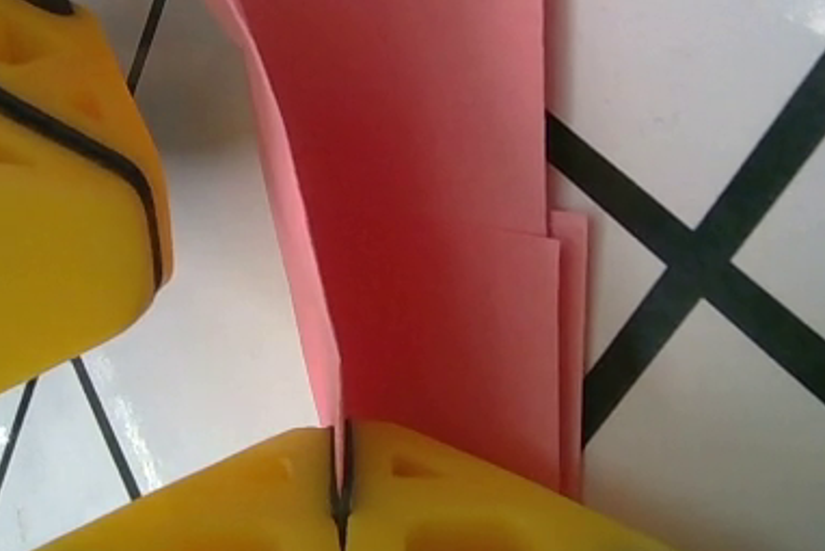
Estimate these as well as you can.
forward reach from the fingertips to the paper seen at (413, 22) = 2.1 centimetres.
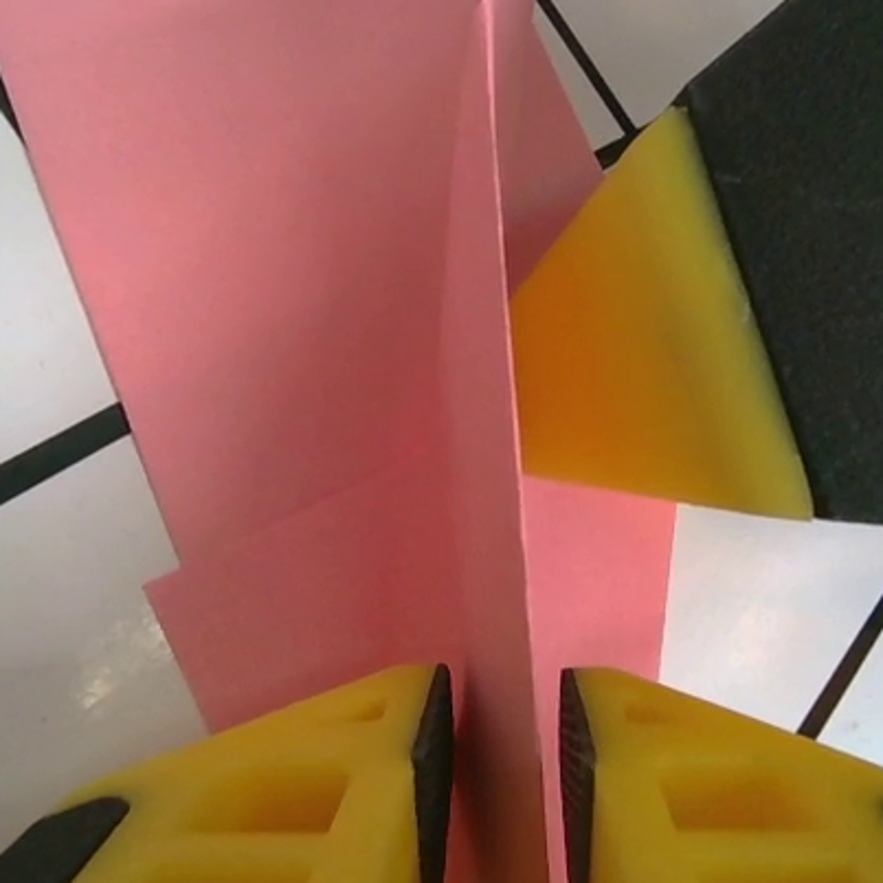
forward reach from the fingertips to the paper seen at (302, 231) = 5.2 centimetres.
